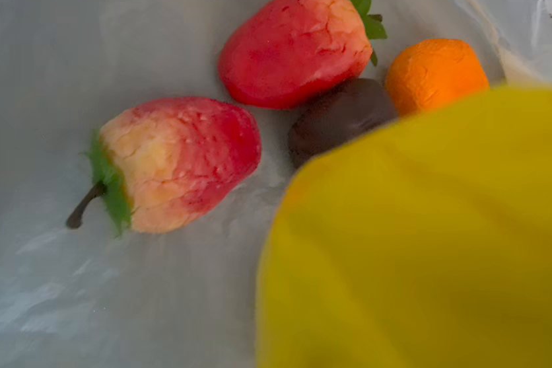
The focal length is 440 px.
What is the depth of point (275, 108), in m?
0.22
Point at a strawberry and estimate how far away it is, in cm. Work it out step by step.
Location: (175, 153)
Opposite edges: (91, 163), (256, 166)
Span in the image = √((256 - 91)² + (166 - 163)²) = 165 px
Real span ≈ 6.6 cm
Distance from the camera = focal length · real span / span in the image = 440 · 6.6 / 165 = 17.6 cm
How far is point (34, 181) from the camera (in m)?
0.18
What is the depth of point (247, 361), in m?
0.21
